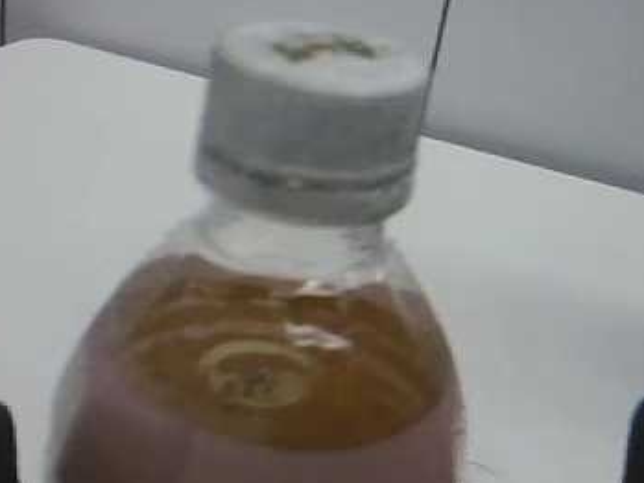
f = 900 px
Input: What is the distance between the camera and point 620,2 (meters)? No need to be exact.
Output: roughly 0.59m
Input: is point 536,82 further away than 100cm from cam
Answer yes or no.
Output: no
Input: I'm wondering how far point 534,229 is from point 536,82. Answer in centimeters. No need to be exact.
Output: roughly 14cm
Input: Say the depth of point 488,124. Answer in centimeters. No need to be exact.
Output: roughly 66cm
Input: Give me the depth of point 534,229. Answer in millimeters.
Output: roughly 543mm
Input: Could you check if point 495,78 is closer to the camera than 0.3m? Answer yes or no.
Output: no
